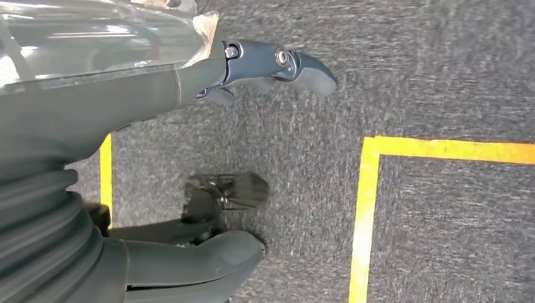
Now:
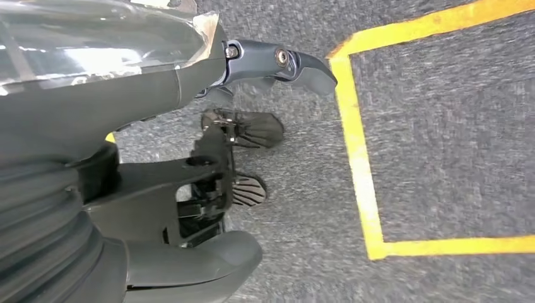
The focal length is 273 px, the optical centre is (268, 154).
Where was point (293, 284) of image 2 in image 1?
out of view
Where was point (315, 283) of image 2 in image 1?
out of view
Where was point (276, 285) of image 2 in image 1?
out of view
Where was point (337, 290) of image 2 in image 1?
out of view
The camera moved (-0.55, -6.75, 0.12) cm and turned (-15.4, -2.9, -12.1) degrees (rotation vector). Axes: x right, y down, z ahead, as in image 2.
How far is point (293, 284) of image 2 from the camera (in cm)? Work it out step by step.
Match in image 1: out of view, so can't triangulate
Estimated depth ≈ 77.1 cm
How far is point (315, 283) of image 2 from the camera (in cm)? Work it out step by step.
Match in image 1: out of view, so can't triangulate
Estimated depth ≈ 75.5 cm
